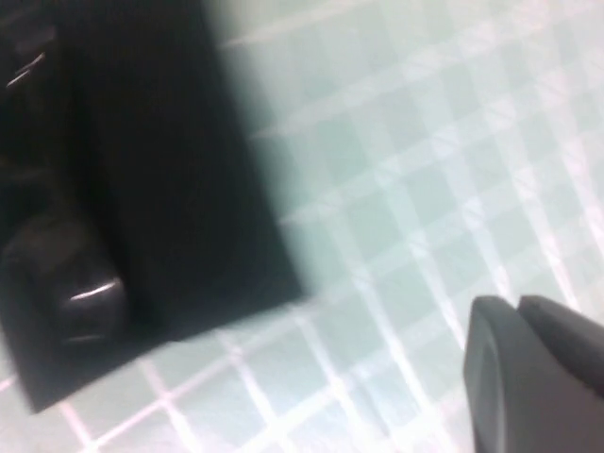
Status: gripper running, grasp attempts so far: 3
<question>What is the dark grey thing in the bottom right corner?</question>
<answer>Probably a gripper finger</answer>
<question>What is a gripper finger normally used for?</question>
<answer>Grasping objects</answer>
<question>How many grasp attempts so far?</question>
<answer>3 attempts</answer>
<question>In terms of distance to the camera, which is greater: the point at 504,158 or the case @ 189,189?</question>
<answer>point at 504,158</answer>
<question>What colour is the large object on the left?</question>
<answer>Black</answer>
<question>How far off is the point at 109,166 from whoever took this picture in cm?</question>
<answer>28.7</answer>
